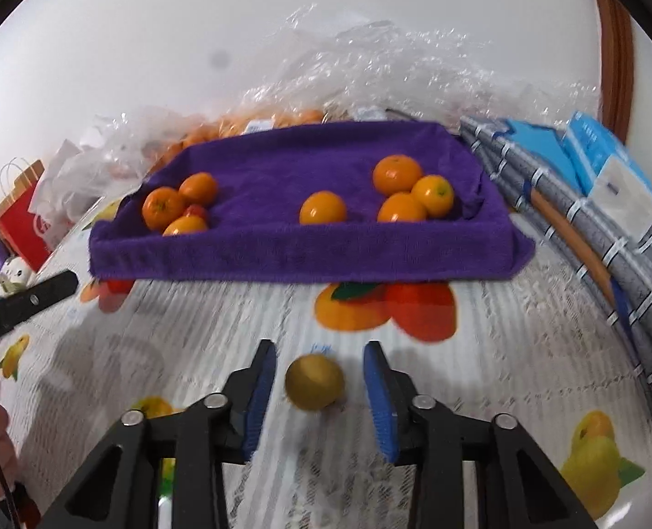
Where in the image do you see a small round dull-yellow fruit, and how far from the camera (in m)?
(314, 382), 0.109 m

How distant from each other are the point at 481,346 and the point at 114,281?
0.292 meters

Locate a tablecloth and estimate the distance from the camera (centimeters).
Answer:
(520, 354), 12.2 centimeters

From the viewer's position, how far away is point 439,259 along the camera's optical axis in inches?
6.07

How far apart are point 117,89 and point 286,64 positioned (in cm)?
39.9

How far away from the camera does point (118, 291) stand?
19.8cm

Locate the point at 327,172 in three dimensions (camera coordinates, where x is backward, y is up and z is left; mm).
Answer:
(-277, 94, -2)

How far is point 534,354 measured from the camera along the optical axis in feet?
0.392

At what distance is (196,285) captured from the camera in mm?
190

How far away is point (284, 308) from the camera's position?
0.548 feet

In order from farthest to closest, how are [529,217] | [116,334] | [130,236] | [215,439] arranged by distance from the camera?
1. [130,236]
2. [529,217]
3. [116,334]
4. [215,439]

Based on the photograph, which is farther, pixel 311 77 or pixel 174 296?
pixel 311 77

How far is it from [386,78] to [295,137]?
17.4cm

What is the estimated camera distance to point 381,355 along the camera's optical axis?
0.348 feet

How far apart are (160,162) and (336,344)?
0.379m

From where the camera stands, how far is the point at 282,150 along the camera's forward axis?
1.051 ft

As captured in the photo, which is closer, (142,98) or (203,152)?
(203,152)

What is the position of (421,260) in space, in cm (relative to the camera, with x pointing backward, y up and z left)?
(-15.6, 0.3, -5.5)

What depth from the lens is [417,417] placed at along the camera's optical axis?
7.1 centimetres
